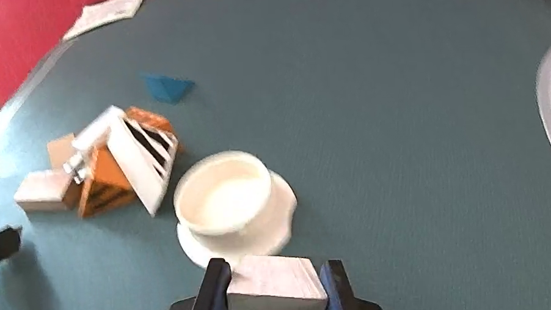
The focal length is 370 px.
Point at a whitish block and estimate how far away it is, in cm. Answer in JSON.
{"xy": [277, 296], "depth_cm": 10.8}
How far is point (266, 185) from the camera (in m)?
0.17
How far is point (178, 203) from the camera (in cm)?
18.1
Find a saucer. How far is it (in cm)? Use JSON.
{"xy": [266, 236], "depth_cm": 17.3}
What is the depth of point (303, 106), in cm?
23.7
